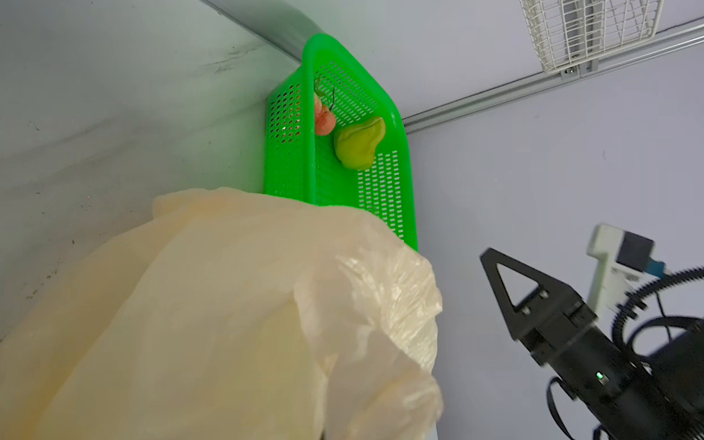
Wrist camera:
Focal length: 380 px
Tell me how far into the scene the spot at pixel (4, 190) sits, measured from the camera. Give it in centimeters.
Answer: From the lens, the spot at pixel (4, 190) is about 25.4 cm away.
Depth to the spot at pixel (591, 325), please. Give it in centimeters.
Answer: Along the camera's viewing axis, the spot at pixel (591, 325) is 34.4 cm out.
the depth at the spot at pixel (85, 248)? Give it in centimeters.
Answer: The image puts the spot at pixel (85, 248) at a depth of 29.0 cm.
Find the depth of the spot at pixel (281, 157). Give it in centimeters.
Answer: From where the picture was taken, the spot at pixel (281, 157) is about 43.3 cm away.
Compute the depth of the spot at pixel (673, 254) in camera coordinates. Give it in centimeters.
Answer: The camera's distance to the spot at pixel (673, 254) comes out to 65.0 cm.
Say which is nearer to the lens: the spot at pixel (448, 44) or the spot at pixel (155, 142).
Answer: In this photo, of the spot at pixel (448, 44) and the spot at pixel (155, 142), the one closer to the camera is the spot at pixel (155, 142).
